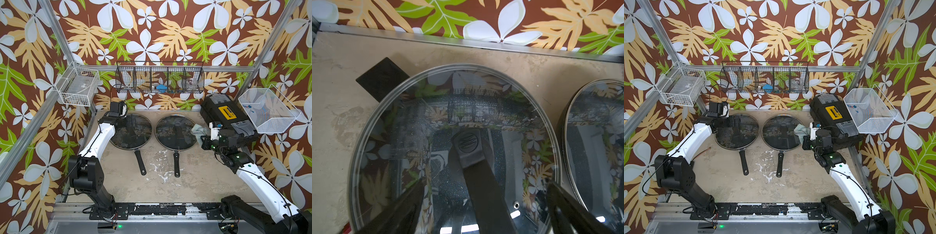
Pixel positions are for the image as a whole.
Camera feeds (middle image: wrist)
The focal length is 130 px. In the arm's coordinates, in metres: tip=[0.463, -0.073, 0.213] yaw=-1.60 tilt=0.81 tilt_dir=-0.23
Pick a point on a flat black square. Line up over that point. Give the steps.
Flat black square: at (381, 79)
Going straight down, the gripper lands at: (477, 179)
Offset right in the image ≈ -0.172 m
Offset up in the image ≈ 0.157 m
Image right, in the arm's axes = (cos(yaw), sin(yaw)) = (cos(-1.60), sin(-1.60)) = (-0.029, -1.000)
Image up, in the arm's axes = (-sin(yaw), cos(yaw)) = (1.000, -0.029)
Move = offset right * image right + offset up * image up = -0.172 * (-0.029, -1.000) + 0.157 * (1.000, -0.029) = (0.162, 0.167) m
New position = tip + move = (0.463, -0.073) + (0.162, 0.167) = (0.625, 0.094) m
Distance to move = sqrt(0.162^2 + 0.167^2) = 0.233 m
Lined up before the move (within 0.02 m)? 0.233 >= 0.02, so no
